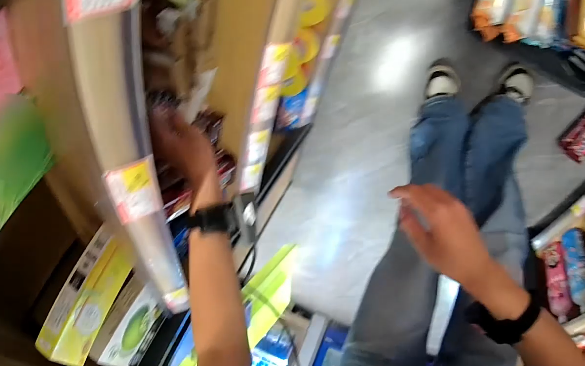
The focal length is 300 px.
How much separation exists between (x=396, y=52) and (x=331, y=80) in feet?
0.693

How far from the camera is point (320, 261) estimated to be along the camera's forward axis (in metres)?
1.646

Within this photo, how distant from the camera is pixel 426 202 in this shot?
30.5 centimetres

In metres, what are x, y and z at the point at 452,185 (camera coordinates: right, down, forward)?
(0.360, 0.003, 0.612)

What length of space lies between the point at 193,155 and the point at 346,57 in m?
0.588

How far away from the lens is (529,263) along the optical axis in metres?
0.807

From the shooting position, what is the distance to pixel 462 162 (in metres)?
0.654

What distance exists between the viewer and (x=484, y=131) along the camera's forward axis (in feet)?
2.093

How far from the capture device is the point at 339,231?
140.1cm

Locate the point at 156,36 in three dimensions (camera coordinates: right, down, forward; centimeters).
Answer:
(-18.7, -19.3, 33.9)

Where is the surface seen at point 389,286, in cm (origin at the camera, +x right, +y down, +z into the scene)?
(16.3, 17.8, 47.4)

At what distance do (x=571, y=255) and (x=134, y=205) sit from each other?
1.111 metres

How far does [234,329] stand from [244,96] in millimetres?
329

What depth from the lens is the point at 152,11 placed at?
31.4cm

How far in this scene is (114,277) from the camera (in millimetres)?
291

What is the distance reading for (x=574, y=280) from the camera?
1.871 ft

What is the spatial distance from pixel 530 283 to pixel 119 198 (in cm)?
116.4
